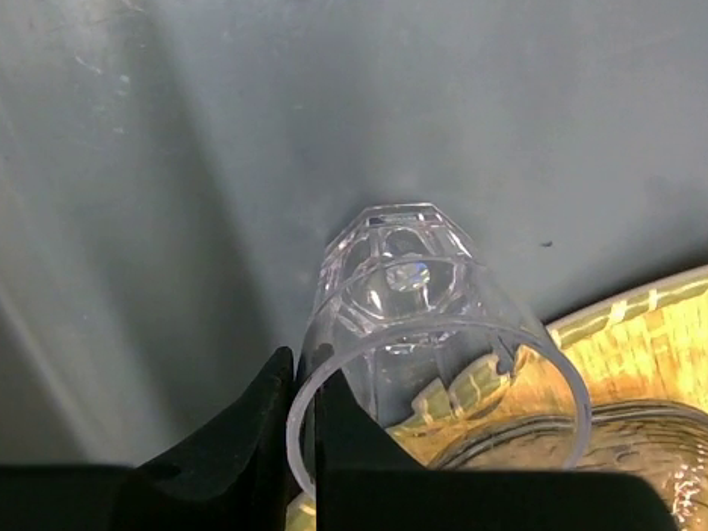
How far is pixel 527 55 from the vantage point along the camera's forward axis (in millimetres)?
170

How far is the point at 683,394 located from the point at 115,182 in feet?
0.667

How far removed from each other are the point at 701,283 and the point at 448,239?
3.39 inches

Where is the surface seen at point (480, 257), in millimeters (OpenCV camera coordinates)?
(40, -2, 191)

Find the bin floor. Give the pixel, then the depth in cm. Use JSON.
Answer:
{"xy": [286, 108], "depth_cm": 16.2}

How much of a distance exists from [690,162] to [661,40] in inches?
1.63

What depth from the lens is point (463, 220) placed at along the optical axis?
0.609 ft

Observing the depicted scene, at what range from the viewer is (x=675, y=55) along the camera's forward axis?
7.05 inches

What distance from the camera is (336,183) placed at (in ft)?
0.566

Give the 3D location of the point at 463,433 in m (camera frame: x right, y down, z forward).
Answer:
(0.037, 0.057, 0.202)

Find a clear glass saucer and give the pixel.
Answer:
(657, 478)

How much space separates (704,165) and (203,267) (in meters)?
0.162

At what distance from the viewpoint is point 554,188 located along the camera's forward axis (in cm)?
18.8

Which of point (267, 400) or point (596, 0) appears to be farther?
point (596, 0)

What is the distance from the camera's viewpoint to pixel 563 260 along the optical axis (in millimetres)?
199

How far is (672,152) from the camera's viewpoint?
7.54 inches

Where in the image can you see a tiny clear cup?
(422, 312)

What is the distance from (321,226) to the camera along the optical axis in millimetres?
177

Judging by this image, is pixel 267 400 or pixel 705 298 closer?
pixel 267 400

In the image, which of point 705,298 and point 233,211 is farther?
point 705,298
